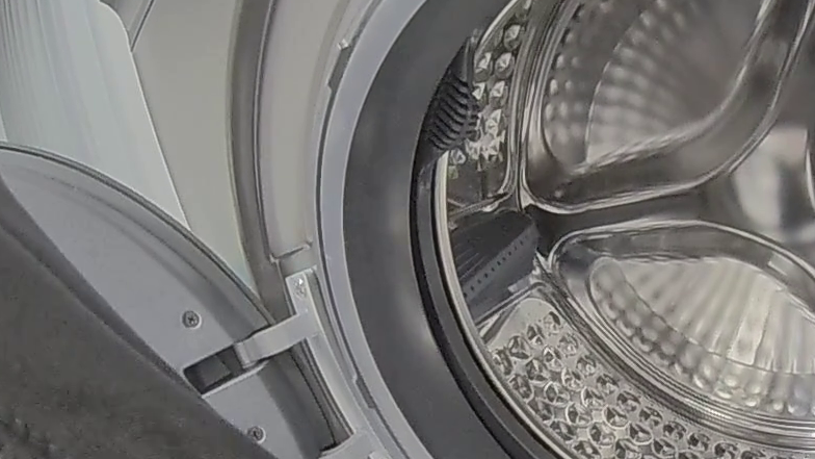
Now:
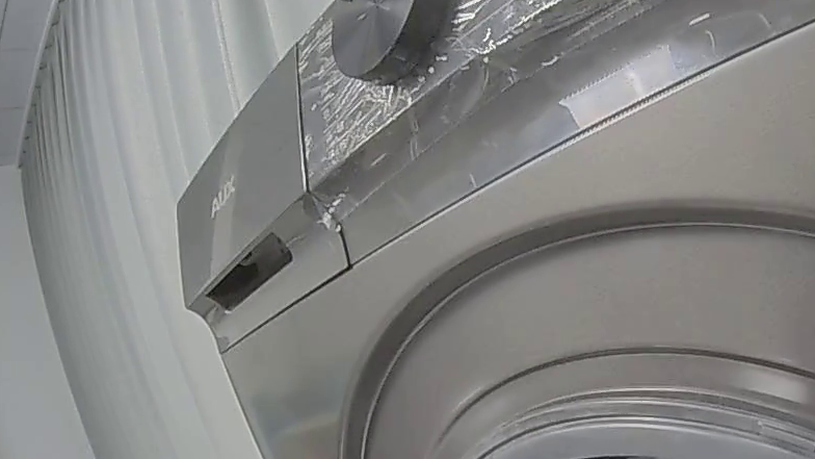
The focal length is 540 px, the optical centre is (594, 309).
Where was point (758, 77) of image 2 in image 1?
out of view
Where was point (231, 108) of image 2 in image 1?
out of view
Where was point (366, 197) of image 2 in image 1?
out of view
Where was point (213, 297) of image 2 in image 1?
out of view
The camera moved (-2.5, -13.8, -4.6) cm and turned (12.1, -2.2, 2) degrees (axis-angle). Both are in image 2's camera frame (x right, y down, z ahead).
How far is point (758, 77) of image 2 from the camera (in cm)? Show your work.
Same point in image 1: out of view, so can't triangulate
Depth ~ 14.3 cm
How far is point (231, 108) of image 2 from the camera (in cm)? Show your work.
Same point in image 1: out of view, so can't triangulate
Depth ~ 109.7 cm
